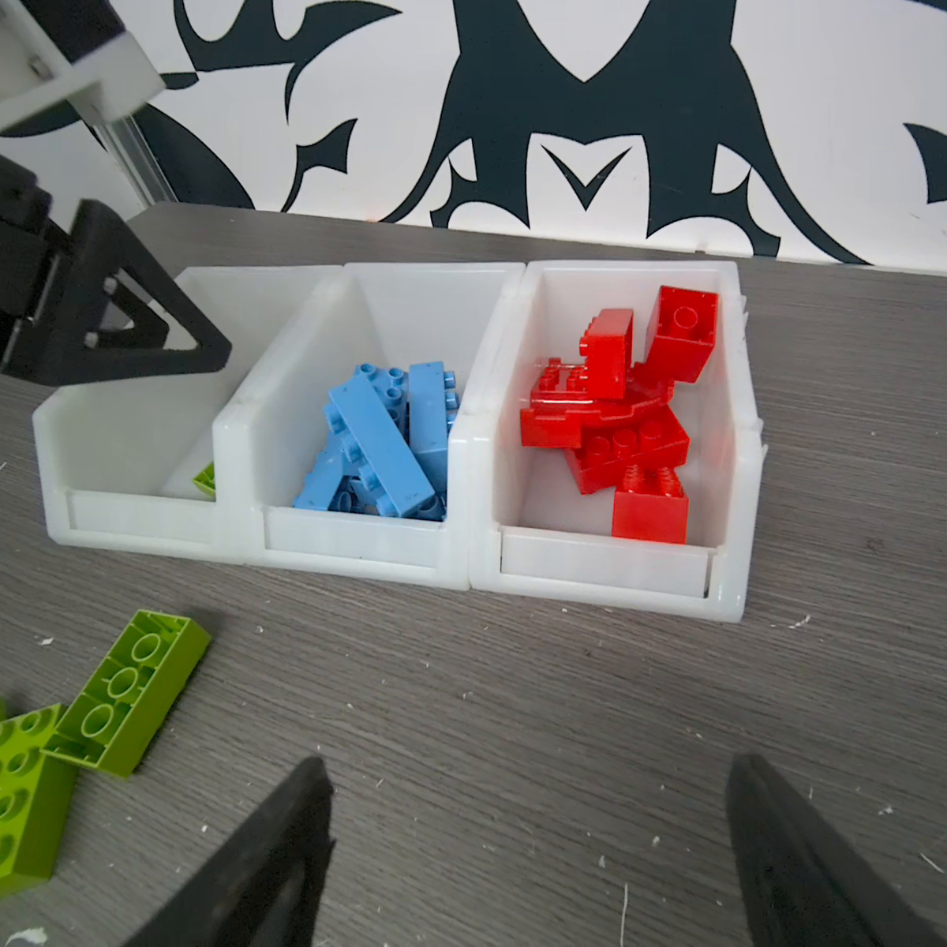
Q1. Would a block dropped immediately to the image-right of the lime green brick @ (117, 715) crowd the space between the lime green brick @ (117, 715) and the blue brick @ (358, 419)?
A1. yes

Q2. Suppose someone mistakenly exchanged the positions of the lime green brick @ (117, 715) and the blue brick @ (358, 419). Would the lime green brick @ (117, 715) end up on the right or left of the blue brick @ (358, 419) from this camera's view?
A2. right

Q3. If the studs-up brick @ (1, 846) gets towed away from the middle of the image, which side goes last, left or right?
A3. right

